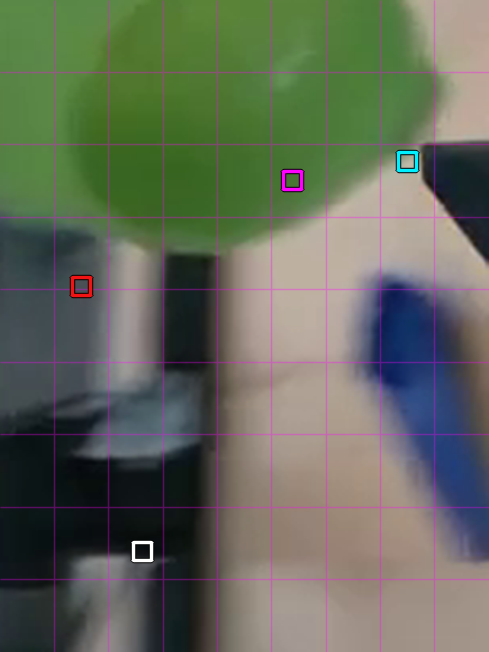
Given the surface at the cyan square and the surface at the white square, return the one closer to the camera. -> surface at the cyan square
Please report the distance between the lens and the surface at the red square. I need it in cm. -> 318.2
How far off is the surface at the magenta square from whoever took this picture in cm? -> 16.0
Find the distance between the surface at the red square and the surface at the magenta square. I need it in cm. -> 306.4
